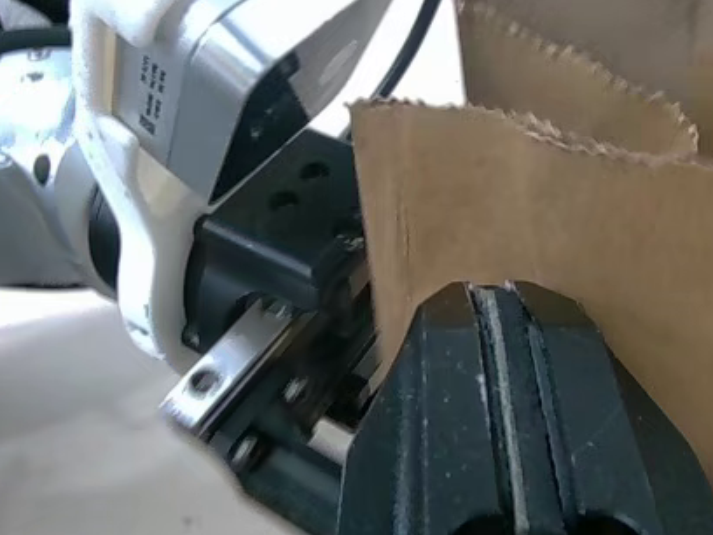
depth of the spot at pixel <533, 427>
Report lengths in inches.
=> 2.5
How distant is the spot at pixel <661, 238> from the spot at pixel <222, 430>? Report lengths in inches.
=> 3.2
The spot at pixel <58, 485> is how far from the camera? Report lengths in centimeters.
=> 23.4
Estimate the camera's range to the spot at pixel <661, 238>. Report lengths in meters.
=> 0.077
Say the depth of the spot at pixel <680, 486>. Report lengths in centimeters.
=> 5.9
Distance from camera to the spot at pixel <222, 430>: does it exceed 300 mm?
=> no
